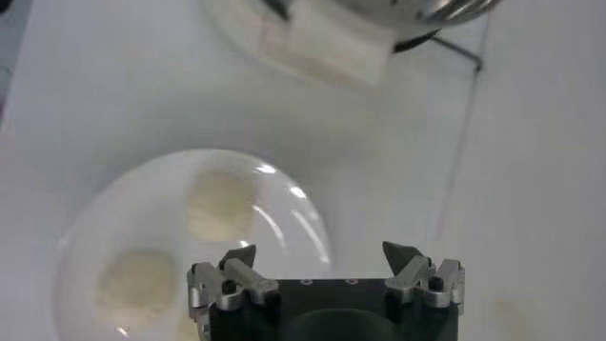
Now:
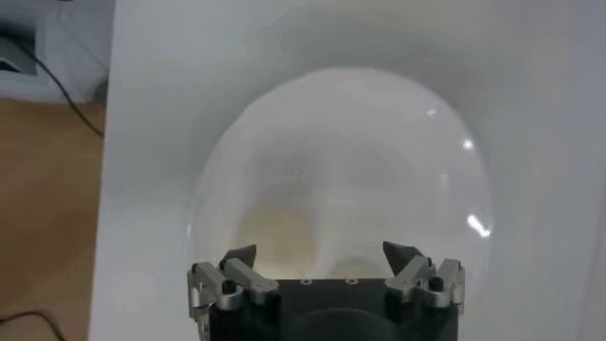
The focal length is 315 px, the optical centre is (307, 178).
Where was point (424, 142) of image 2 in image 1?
[268, 207]
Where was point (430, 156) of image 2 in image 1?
[272, 219]
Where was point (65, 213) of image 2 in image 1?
out of view
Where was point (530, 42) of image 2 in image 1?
[363, 139]
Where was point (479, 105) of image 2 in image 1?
[318, 182]
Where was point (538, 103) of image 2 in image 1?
[367, 184]
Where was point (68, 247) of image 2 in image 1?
out of view
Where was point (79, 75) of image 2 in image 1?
out of view
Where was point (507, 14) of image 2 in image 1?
[346, 117]
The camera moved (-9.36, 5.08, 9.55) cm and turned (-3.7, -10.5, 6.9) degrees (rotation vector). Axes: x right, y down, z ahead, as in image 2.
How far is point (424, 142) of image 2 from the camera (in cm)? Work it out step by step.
Match in image 1: (268, 207)
Lens distortion: small
With the camera's turn undone = (268, 207) rotated by (3.7, 10.5, -6.9) degrees = (328, 187)
Disparity in x = 328 − 424 = -96 px
Pixels from centre = 328 − 307 = 21 px
Depth = (focal length × move right − pixels from centre × move ahead) ÷ disparity = (315 × (-9.36) − 21 × 9.55) ÷ (-96) = (-2948.4 − 200.55) ÷ (-96) = -3148.95 ÷ (-96) = 32.8 cm
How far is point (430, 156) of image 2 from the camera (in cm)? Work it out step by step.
Match in image 1: (272, 219)
Lens distortion: small
With the camera's turn undone = (272, 219) rotated by (3.7, 10.5, -6.9) degrees = (334, 199)
Disparity in x = 334 − 430 = -96 px
Pixels from centre = 334 − 307 = 27 px
Depth = (focal length × move right − pixels from centre × move ahead) ÷ disparity = (315 × (-9.36) − 27 × 9.55) ÷ (-96) = (-2948.4 − 257.85) ÷ (-96) = -3206.25 ÷ (-96) = 33.4 cm
